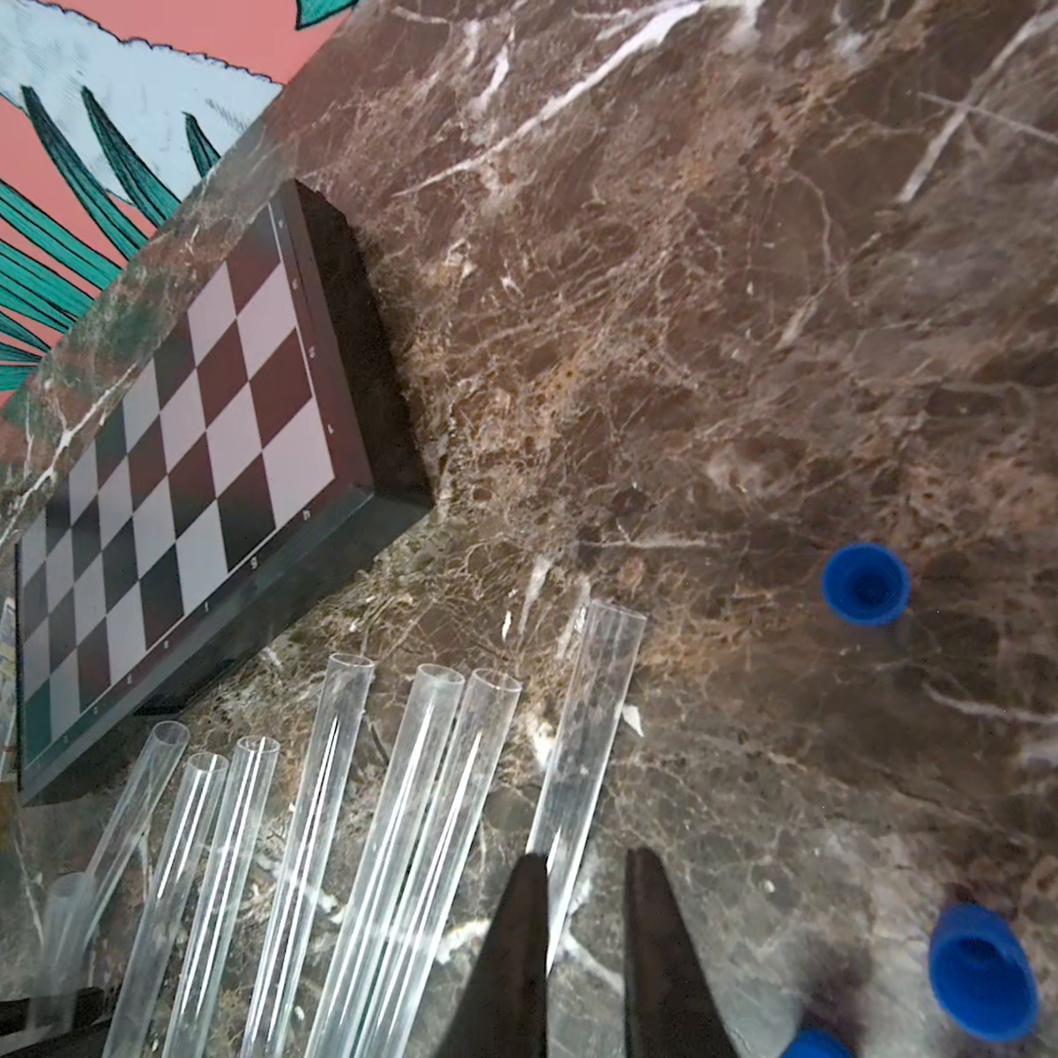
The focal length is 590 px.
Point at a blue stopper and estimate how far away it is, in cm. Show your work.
Position in the image: (976, 957)
Edges: (934, 992), (1025, 956)
Apparent size = sqrt((1025 - 934)**2 + (992 - 956)**2) = 98 px
Real size ~ 1.6 cm
Depth = focal length * real size / apparent size = 590 * 1.6 / 98 = 9.6 cm
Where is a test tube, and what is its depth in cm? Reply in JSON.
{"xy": [347, 681], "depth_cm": 22.1}
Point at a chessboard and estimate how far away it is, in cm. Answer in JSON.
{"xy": [247, 479], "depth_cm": 22.3}
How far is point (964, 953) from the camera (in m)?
0.107
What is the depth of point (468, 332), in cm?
21.3
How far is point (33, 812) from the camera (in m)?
0.355
